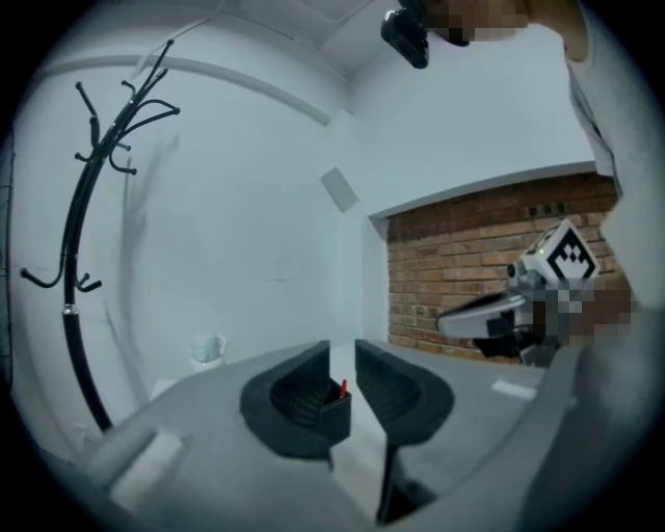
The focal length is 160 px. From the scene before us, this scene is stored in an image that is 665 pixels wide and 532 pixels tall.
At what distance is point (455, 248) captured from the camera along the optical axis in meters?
0.587

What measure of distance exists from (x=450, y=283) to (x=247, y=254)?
0.840 meters

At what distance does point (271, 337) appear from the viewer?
57.3cm

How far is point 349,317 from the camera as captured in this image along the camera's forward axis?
76.7 centimetres

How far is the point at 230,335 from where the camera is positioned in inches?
18.65

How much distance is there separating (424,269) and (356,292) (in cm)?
34.4

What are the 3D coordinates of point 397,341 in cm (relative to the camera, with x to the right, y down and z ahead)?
(32.1, 41.5, 75.4)

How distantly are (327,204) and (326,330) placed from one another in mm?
661

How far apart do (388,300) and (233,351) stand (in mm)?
762

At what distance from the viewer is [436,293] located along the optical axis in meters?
0.636

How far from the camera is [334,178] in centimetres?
74.7

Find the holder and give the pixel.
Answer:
(334,410)

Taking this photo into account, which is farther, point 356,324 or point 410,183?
point 356,324

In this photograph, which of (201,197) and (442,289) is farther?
(442,289)

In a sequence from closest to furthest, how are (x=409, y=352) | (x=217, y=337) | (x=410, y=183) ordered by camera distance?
(x=409, y=352) < (x=217, y=337) < (x=410, y=183)

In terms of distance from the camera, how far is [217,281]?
0.468m

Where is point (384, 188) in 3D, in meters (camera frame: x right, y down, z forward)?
(0.236, -0.370, 0.712)

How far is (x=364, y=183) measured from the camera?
0.794 m
